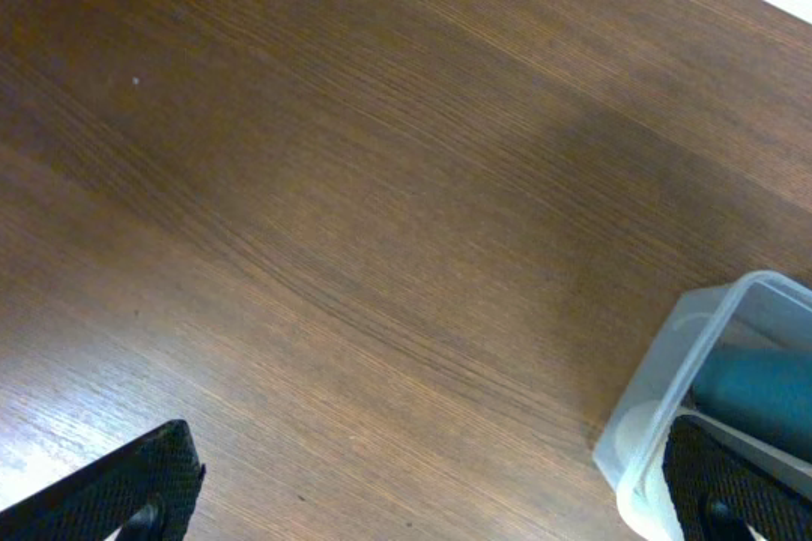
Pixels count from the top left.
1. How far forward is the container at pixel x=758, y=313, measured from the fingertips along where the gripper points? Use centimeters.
25.1cm
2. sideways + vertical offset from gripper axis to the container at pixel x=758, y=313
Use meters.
Right: 0.248m; down: 0.121m
